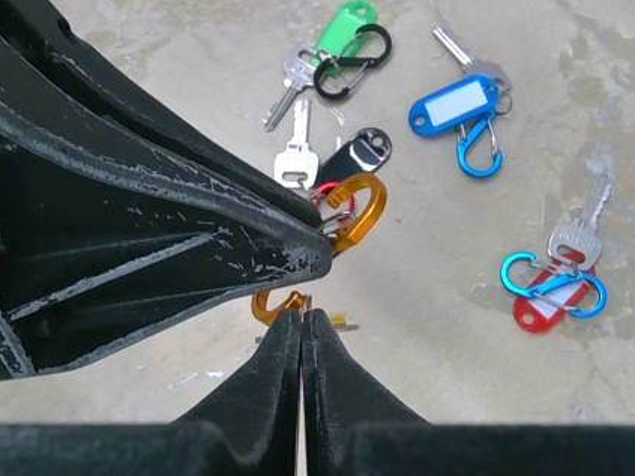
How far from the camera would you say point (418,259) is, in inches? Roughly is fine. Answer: About 12 in.
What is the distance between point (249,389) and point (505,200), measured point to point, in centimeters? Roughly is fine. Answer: About 25 cm.
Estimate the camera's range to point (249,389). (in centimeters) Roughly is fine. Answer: About 9 cm.
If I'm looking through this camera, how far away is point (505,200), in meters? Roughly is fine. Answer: About 0.31 m.
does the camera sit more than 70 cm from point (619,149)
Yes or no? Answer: No.
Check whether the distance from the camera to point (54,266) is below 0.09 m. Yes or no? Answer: No.
